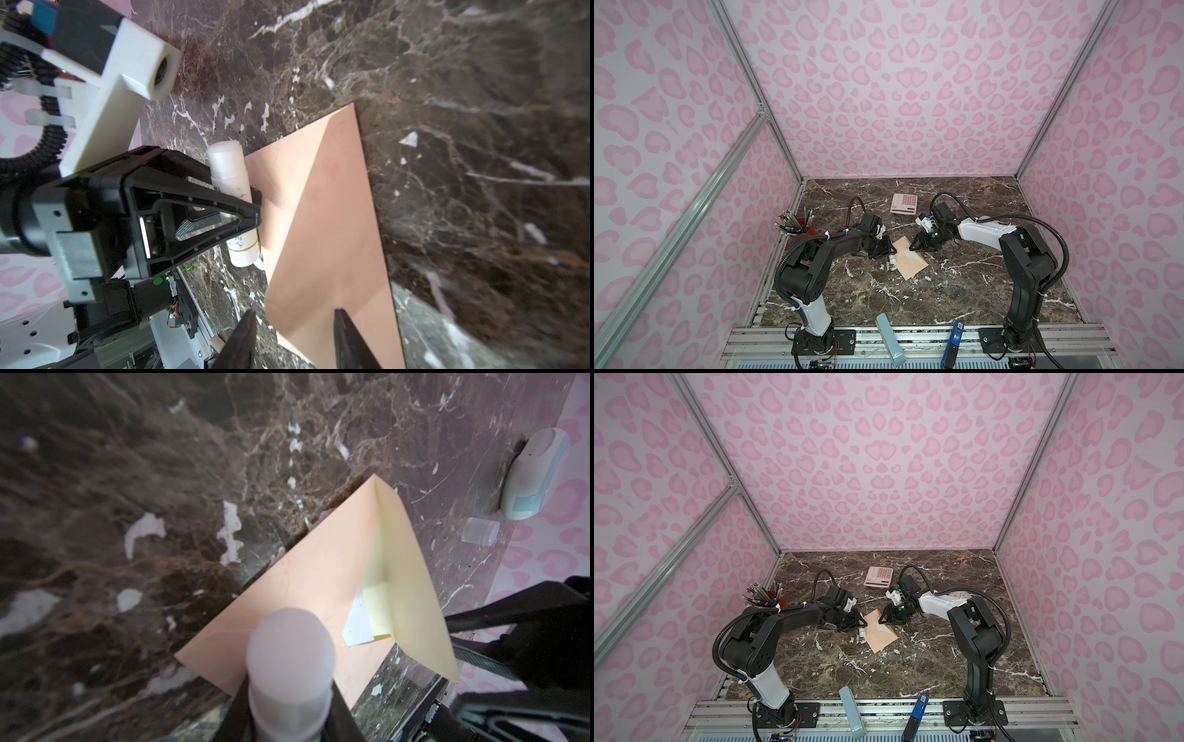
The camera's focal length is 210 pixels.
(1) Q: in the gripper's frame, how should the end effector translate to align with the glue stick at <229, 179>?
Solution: 0.041 metres to the left and 0.028 metres up should do it.
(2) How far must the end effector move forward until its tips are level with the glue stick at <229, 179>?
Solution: Still 0.066 metres.
